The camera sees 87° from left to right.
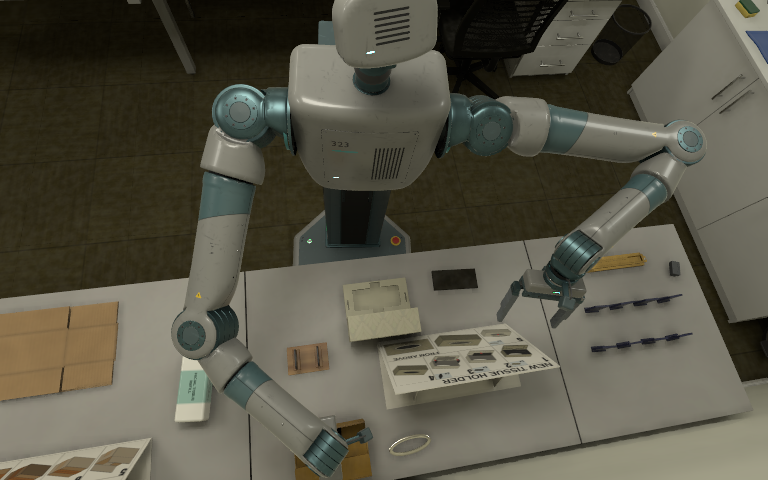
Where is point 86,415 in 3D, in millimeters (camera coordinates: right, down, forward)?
(-811, 479, 1099)

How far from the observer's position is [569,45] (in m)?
2.47

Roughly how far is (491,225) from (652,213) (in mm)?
1013

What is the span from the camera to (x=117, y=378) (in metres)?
1.14

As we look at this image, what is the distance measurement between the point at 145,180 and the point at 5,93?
1004 millimetres

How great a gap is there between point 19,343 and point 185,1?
224.4cm

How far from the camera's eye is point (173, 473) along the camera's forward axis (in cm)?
107.0

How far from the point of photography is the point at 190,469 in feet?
3.54

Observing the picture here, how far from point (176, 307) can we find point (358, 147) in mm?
818

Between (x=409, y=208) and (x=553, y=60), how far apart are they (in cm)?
138.0

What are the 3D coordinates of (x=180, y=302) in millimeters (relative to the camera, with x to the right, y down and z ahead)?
(-621, 191, 1230)

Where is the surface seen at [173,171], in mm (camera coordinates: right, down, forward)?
(-1156, -376, 2212)

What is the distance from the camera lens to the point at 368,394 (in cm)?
118.8

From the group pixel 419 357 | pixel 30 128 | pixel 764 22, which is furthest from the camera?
pixel 30 128

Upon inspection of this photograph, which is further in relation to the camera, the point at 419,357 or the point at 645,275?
the point at 645,275

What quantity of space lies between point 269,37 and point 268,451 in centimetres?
246.3

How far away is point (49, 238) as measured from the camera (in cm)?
201.6

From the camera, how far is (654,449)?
3.512ft

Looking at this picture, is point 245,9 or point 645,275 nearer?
point 645,275

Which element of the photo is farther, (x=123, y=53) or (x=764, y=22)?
(x=123, y=53)

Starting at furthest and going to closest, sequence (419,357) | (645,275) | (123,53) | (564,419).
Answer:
(123,53) > (645,275) > (564,419) > (419,357)

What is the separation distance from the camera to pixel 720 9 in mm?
2045

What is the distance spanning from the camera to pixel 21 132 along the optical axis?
2.21 metres
